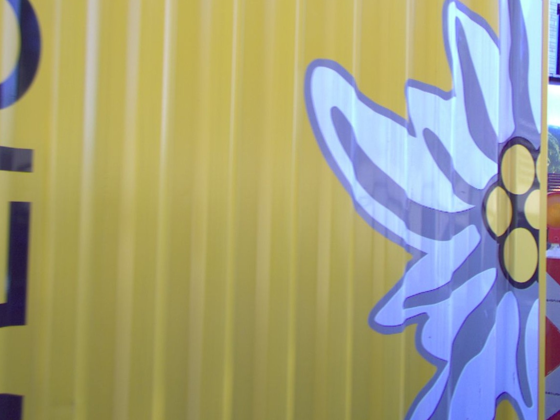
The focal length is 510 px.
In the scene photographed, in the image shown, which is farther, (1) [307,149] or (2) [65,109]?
(1) [307,149]

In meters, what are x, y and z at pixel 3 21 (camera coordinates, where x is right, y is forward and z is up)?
(-0.69, 1.27, 0.45)

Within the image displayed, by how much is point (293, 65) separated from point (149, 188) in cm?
57

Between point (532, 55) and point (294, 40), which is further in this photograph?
point (532, 55)

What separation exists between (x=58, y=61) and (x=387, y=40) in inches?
43.6

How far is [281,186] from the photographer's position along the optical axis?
1533mm

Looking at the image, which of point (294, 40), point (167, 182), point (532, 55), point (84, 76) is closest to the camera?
point (167, 182)

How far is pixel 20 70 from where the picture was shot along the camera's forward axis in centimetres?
146

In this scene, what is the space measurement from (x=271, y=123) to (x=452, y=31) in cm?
97

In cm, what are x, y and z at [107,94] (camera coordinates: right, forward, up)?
(-54, 160, 34)

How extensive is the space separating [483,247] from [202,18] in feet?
4.52

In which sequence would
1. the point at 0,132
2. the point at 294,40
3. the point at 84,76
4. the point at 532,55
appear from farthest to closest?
the point at 532,55
the point at 294,40
the point at 84,76
the point at 0,132

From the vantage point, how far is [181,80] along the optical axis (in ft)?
4.82

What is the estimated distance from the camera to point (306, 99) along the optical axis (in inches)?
71.6

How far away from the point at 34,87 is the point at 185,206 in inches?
19.2

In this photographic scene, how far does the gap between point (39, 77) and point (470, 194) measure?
162cm

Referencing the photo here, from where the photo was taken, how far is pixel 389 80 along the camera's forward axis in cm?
183

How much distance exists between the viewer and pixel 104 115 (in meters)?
1.47

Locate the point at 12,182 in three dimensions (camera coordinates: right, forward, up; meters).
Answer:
(-0.69, 1.32, 0.07)

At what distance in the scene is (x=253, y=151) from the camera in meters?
1.54

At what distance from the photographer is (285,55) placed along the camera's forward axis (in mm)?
1600

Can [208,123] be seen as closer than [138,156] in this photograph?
No

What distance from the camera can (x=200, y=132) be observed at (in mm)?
1698
